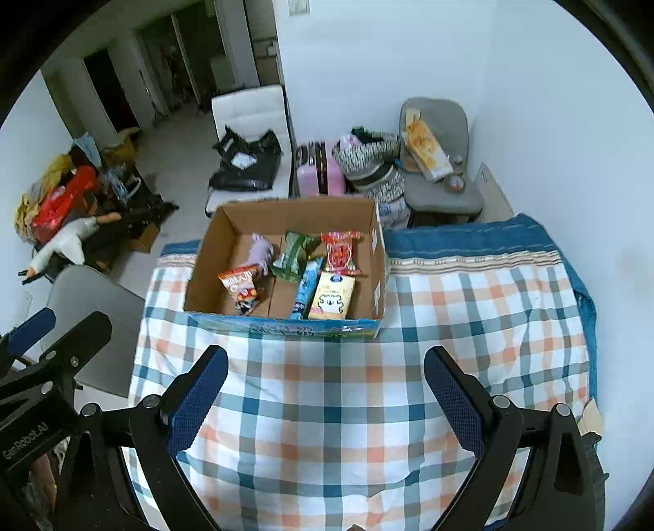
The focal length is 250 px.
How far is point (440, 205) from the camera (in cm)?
100.7
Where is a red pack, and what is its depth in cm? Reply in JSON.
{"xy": [341, 251], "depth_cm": 49.5}
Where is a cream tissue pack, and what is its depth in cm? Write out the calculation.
Position in the image: (332, 296)
Edges: (315, 293), (349, 304)
Apparent span = √((349 − 315)² + (304 − 293)²) = 36 px
Actual span ≈ 6.2 cm
Distance from the camera = focal length × actual span ÷ apparent span = 250 × 6.2 ÷ 36 = 43.1 cm
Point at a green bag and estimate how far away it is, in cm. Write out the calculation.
Position in the image: (296, 255)
Edges: (283, 279), (304, 234)
Apparent span = √((304 − 283)² + (279 − 234)²) = 50 px
Actual span ≈ 10.0 cm
Distance from the camera = focal length × actual span ÷ apparent span = 250 × 10.0 ÷ 50 = 50.0 cm
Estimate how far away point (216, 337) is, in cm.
44.8
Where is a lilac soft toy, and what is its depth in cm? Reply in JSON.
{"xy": [262, 251], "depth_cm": 49.7}
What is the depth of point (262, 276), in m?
0.516
